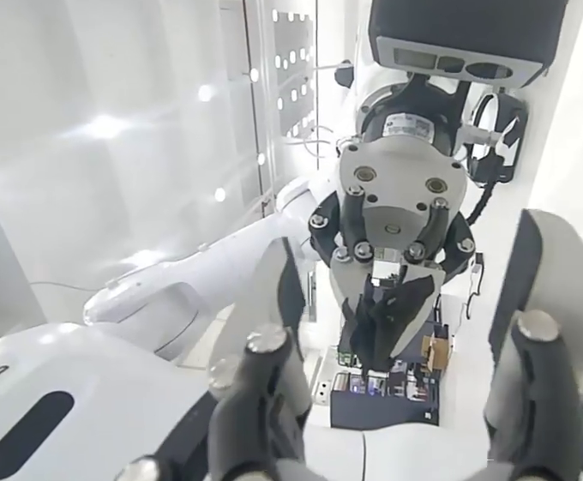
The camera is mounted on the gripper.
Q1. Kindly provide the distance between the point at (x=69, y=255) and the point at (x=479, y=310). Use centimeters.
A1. ~464.5 cm

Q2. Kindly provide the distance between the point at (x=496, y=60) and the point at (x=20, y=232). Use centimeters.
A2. ~540.8 cm

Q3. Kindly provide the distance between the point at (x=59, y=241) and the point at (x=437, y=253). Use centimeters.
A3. ~555.7 cm

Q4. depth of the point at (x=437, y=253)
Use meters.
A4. ~0.183 m

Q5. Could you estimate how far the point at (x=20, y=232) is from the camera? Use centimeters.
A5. ~482.2 cm

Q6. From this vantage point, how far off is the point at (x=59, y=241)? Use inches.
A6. ~202.7 in

